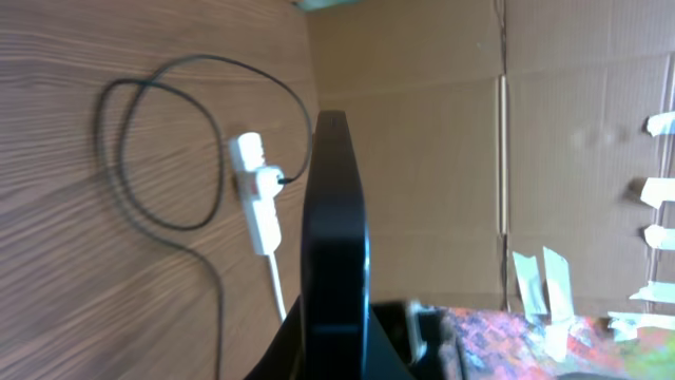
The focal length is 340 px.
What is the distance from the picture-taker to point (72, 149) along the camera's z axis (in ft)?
1.05

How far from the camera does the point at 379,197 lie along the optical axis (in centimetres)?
94.6

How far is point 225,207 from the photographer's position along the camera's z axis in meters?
0.53

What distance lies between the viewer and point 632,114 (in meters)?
0.71

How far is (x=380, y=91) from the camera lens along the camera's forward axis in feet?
2.84

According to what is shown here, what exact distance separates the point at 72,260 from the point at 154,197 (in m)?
0.11

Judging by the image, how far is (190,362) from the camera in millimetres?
447

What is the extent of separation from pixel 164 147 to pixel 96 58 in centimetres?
11.5

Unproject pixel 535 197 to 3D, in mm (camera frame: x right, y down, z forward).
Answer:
(474, 17, 819)

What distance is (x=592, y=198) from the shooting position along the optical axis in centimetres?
78.3

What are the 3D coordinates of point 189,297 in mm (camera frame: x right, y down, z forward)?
(-197, 140, 450)

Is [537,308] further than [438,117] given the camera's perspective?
Yes

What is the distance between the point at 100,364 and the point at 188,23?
42.8 centimetres

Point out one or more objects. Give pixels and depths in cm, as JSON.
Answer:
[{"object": "cardboard wall", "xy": [475, 158], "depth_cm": 83.6}]

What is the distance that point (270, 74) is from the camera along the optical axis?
26.72 inches

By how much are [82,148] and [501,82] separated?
2.587ft

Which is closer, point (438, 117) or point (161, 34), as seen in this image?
point (161, 34)

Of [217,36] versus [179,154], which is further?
[217,36]
